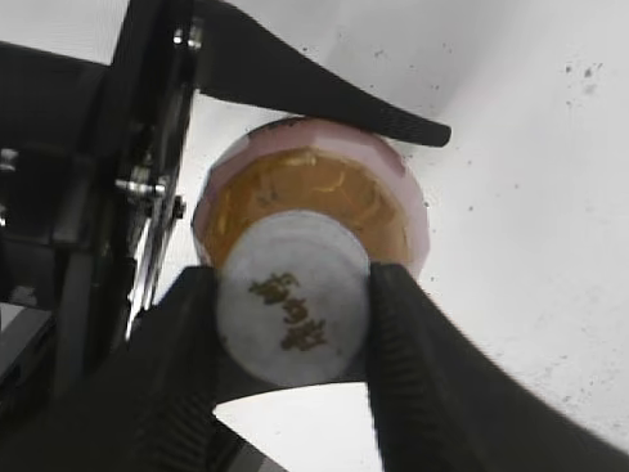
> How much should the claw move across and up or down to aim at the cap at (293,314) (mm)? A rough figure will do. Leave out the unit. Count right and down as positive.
(0, -8)
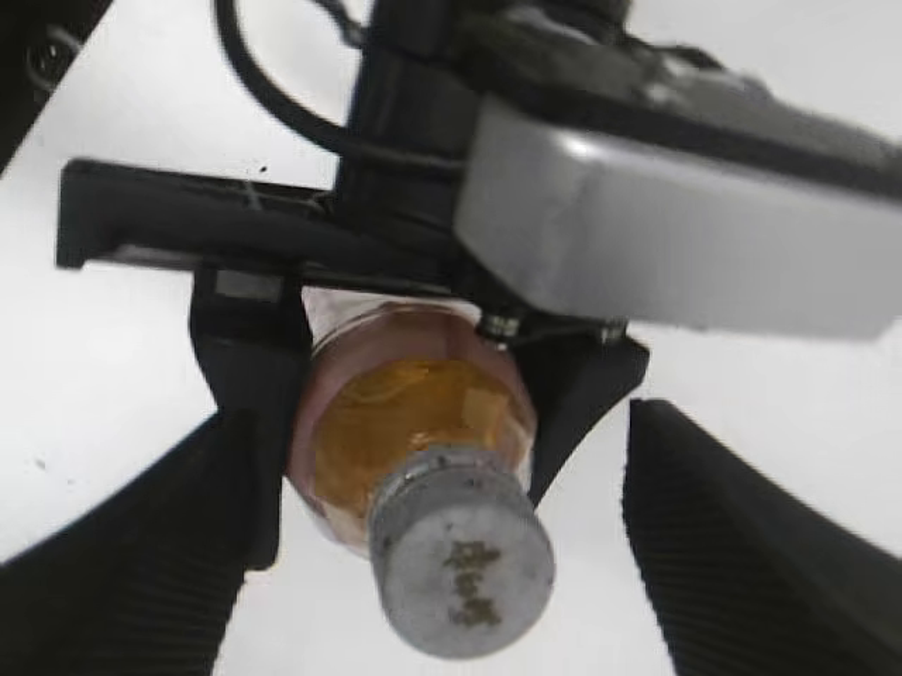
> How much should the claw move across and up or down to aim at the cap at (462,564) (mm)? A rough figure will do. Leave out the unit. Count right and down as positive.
(2, 9)
